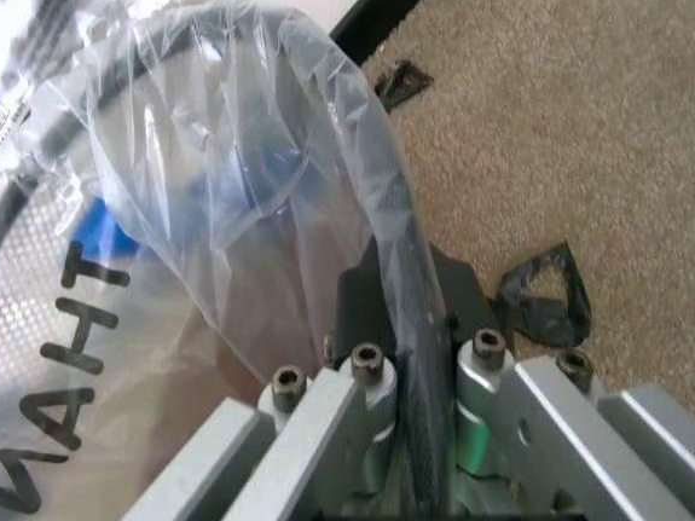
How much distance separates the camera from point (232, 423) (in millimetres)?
73

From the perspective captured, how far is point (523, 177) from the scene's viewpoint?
1.085ft

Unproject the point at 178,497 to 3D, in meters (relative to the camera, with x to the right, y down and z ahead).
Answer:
(-0.027, 0.028, 0.062)

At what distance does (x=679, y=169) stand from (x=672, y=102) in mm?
41

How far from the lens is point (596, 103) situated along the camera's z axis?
1.019ft

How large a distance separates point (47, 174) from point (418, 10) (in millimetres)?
367

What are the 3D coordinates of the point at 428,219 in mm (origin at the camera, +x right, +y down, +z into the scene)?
(76, -29, 370)

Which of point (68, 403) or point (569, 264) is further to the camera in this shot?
point (569, 264)

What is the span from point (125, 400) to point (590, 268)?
0.314m

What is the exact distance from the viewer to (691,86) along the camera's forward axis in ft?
0.913

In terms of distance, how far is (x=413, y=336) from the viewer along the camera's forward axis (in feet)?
0.317

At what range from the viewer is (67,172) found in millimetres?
178

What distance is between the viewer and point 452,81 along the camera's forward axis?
1.260 feet

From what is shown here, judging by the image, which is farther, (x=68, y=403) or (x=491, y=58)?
(x=491, y=58)

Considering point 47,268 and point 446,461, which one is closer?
point 446,461

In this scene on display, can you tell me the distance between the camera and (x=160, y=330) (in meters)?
0.209

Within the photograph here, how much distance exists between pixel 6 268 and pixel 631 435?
0.785 ft

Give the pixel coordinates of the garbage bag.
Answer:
(249,166)
